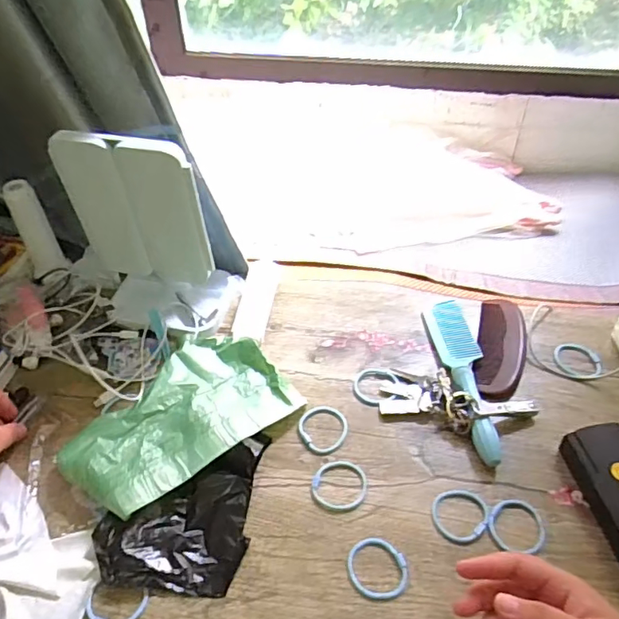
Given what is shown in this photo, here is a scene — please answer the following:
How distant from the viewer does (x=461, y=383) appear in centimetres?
55.1

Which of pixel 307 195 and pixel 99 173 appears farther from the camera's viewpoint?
pixel 307 195

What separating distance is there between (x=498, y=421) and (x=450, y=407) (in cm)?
5.6

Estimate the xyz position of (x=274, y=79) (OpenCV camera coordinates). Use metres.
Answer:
(-0.080, -0.530, 1.227)

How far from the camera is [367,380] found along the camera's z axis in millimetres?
573

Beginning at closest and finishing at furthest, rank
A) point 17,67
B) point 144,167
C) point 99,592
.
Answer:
point 99,592 < point 144,167 < point 17,67

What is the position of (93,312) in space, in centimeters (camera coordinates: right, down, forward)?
(-25.9, 0.3, 63.6)

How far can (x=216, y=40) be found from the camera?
2.585m

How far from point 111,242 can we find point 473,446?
1.423 feet

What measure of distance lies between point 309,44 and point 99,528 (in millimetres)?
2636

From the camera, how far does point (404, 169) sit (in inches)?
47.34

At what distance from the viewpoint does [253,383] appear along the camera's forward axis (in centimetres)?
55.0

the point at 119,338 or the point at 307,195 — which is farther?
the point at 307,195

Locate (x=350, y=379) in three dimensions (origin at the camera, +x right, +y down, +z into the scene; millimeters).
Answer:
(44, 75, 575)

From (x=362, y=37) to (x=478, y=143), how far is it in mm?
1611

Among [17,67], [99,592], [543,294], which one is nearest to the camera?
[99,592]

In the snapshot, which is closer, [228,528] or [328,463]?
[228,528]

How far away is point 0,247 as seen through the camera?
668 millimetres

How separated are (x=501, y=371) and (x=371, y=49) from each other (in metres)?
2.411

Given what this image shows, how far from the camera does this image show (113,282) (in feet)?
2.201

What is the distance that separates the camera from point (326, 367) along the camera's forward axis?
1.932ft

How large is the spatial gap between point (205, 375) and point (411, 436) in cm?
21.8

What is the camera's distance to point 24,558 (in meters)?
0.443
